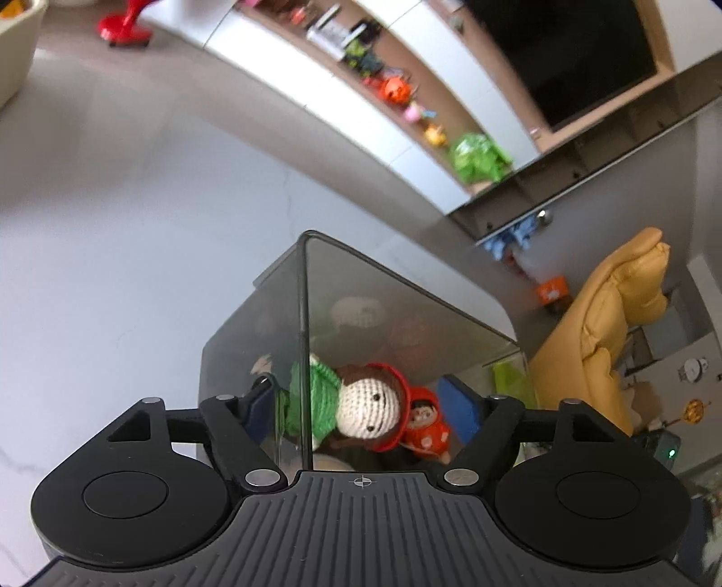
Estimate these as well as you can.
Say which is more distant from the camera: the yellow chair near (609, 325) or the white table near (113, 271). yellow chair
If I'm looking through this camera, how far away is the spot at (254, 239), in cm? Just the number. 32.2
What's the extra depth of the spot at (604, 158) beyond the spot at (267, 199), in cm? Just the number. 129.7
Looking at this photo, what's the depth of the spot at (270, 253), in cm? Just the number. 32.9
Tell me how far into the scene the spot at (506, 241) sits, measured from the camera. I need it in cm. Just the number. 246.8
